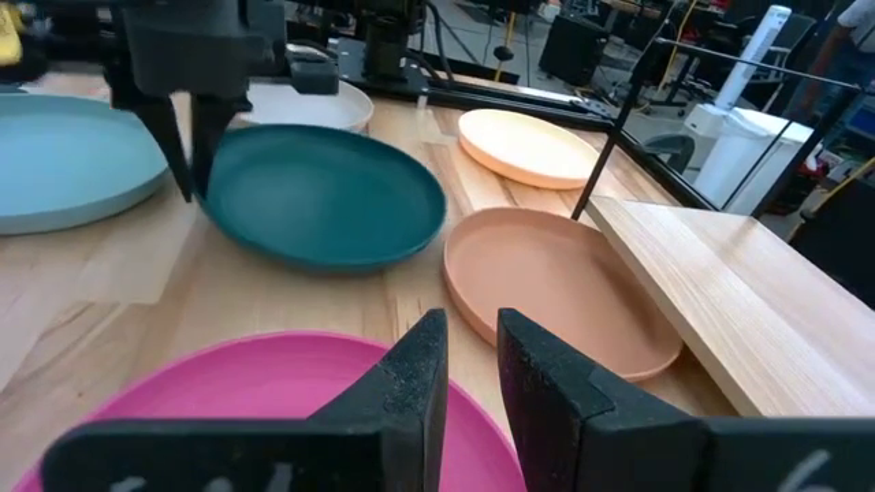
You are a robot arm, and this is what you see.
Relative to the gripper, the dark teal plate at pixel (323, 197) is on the left.
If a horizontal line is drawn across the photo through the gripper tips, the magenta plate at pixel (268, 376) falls below it.
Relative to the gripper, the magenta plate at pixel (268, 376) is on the left.
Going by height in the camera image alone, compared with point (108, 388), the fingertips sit higher.
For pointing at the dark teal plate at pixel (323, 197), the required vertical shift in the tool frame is down.
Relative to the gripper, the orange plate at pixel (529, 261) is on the right.
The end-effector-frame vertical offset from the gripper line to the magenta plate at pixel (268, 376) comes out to 89 millimeters down.
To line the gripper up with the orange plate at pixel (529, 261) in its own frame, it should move 69 millimeters right and 87 millimeters down.
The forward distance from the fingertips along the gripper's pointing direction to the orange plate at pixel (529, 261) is 255 millimeters.
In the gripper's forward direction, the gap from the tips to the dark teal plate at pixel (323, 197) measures 274 millimeters.
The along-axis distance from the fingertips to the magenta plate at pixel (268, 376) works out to 99 millimeters.
